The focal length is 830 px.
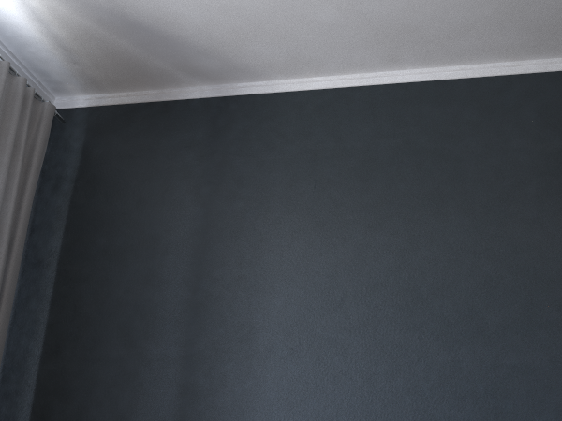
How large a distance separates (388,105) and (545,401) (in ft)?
4.66

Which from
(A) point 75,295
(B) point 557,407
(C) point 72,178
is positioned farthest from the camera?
(C) point 72,178

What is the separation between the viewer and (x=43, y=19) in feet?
11.6

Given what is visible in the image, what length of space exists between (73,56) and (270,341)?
158cm

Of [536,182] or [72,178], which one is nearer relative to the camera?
[536,182]

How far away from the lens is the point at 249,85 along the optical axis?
3.88 meters

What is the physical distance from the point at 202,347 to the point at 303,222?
2.21 feet

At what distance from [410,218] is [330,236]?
1.13ft

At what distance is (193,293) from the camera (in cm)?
355

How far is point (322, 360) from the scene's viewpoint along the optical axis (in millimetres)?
3297

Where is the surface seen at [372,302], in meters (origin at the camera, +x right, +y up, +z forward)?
(0.37, -0.37, 3.34)

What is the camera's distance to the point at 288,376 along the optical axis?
331 centimetres

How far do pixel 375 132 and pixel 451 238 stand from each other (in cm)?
60

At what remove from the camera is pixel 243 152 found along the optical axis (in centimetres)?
377

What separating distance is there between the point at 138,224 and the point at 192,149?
1.40 feet

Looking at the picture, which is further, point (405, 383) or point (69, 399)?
point (69, 399)

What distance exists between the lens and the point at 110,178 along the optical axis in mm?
3896

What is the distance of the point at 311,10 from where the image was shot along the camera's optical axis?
3.34 metres

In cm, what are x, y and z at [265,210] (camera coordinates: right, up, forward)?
(-7, 0, 362)

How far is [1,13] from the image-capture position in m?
3.51

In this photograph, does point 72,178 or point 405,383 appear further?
point 72,178

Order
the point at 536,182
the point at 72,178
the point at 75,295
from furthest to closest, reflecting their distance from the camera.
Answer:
the point at 72,178 → the point at 75,295 → the point at 536,182

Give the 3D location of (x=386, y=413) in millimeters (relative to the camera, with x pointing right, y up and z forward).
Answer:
(400, -769, 3154)
